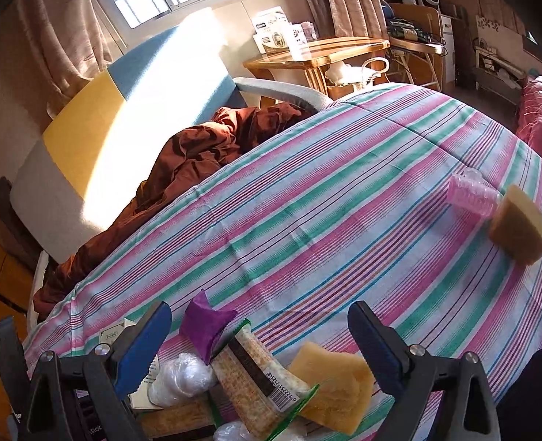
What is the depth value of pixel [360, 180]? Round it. 26 cm.
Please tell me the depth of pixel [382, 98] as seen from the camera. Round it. 37 cm.
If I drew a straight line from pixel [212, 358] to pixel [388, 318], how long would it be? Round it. 16 cm.
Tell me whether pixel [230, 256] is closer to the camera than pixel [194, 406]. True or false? False.
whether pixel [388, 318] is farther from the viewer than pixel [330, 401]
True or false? True.
